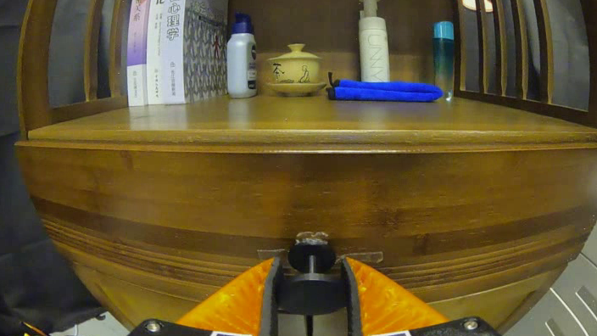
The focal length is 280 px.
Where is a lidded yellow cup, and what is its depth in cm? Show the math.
Pixel: (295, 70)
Endpoints: (270, 70), (320, 70)
Size in the image = 320 − 270 = 50 px
Physical size ≈ 7.0 cm
Depth = focal length × physical size ÷ size in the image = 280 × 7.0 ÷ 50 = 39.2 cm
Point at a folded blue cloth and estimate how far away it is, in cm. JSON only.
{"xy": [387, 90], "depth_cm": 32.5}
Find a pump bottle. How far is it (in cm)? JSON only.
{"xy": [372, 40], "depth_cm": 38.1}
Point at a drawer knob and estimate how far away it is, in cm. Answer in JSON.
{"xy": [313, 280], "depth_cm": 12.2}
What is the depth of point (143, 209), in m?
0.165
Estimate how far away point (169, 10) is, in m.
0.287
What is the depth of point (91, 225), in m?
0.171
